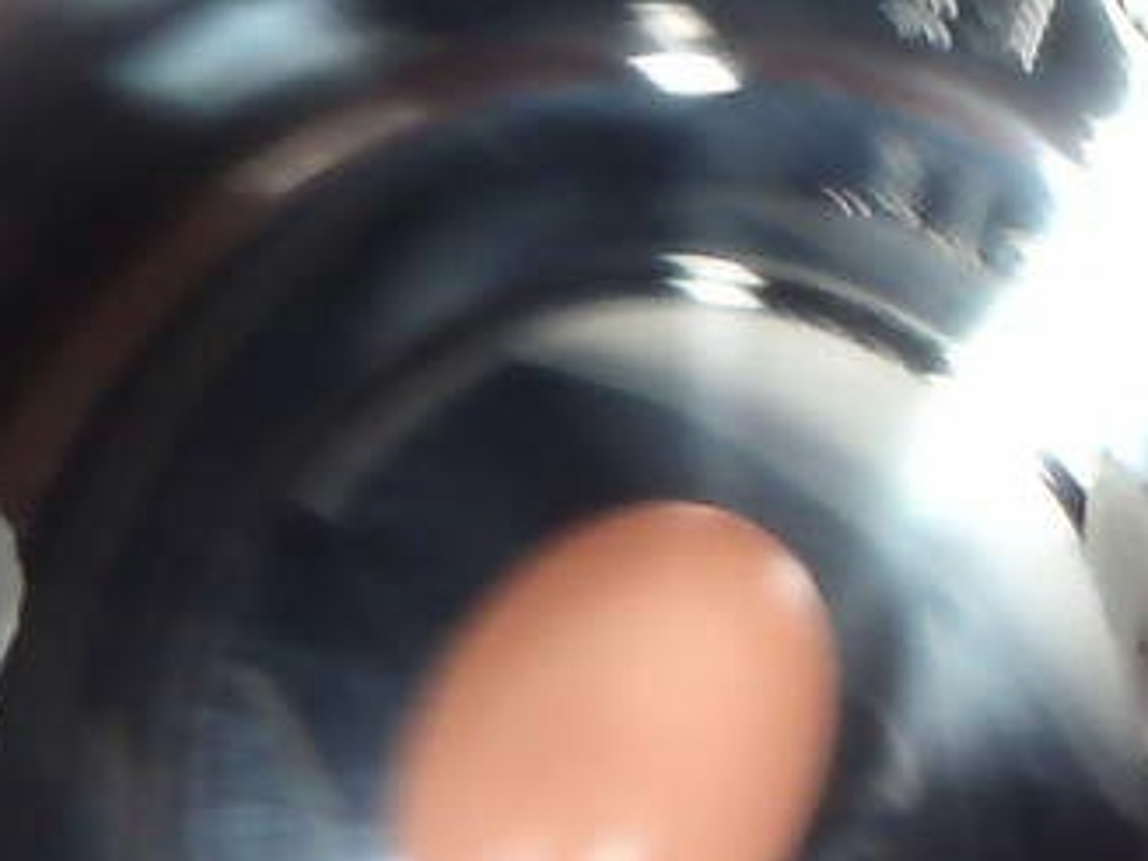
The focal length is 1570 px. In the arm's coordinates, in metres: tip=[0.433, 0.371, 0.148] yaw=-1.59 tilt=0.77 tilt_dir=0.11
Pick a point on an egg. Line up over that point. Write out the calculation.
Egg: at (621, 729)
Spot straight below the gripper: (602, 587)
Gap right in the picture ≈ 0.002 m
Gap up in the picture ≈ -0.015 m
Picture right, in the arm's axes = (cos(yaw), sin(yaw)) = (cos(-1.59), sin(-1.59)) = (-0.019, -1.000)
Picture up, in the arm's axes = (-sin(yaw), cos(yaw)) = (1.000, -0.019)
Move = gap right · picture right + gap up · picture up = 0.002 · (-0.019, -1.000) + (-0.015) · (1.000, -0.019) = (-0.015, -0.002) m
Target = tip + move = (0.433, 0.371) + (-0.015, -0.002) = (0.418, 0.369) m
Distance to move = √((-0.015)² + (-0.002)²) = 0.015 m
Lined up before moving (within 0.02 m)? 0.015 < 0.02, so yes
